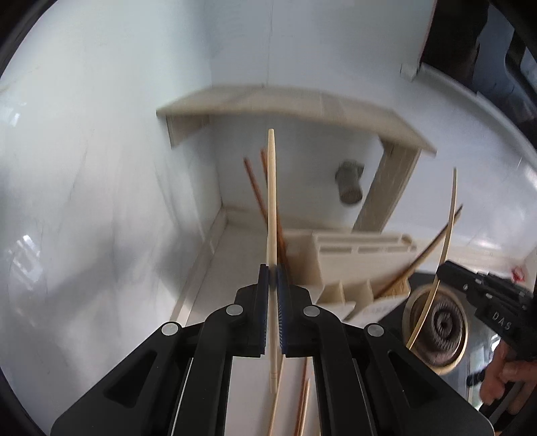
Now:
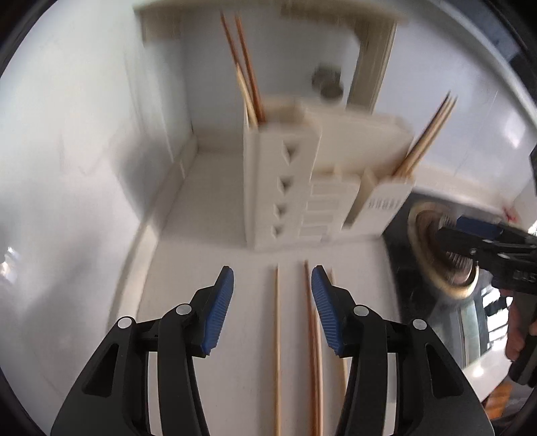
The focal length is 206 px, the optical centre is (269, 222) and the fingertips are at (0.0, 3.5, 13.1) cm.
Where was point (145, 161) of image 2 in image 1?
[180, 253]
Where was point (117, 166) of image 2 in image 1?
[159, 264]
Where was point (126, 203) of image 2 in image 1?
[166, 290]
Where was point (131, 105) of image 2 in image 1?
[166, 213]
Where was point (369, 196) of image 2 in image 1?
[364, 308]
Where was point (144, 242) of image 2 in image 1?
[179, 316]
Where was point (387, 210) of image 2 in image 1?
[380, 312]
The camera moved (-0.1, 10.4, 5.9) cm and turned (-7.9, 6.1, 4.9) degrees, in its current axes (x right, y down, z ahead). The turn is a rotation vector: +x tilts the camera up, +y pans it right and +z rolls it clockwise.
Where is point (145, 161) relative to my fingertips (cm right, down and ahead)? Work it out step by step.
Same point in image 1: (180, 253)
Lens distortion: too large to triangulate
Depth ≈ 23.5 cm
Right of the camera ≈ -16.9 cm
Down from the camera ≈ -8.3 cm
From the fingertips = (right, down, depth) - fingertips = (-16.9, -8.3, 23.5) - (0.0, 3.5, 13.1) = (-16.9, -11.8, 10.4) cm
Is that point where the fingertips would close? no
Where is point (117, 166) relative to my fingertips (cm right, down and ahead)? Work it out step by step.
Same point in image 1: (159, 264)
Lens distortion: too large to triangulate
Depth ≈ 17.9 cm
Right of the camera ≈ -17.0 cm
Down from the camera ≈ -6.3 cm
From the fingertips = (right, down, depth) - fingertips = (-17.0, -6.3, 17.9) - (0.0, 3.5, 13.1) = (-17.0, -9.8, 4.8) cm
Is that point where the fingertips would close? no
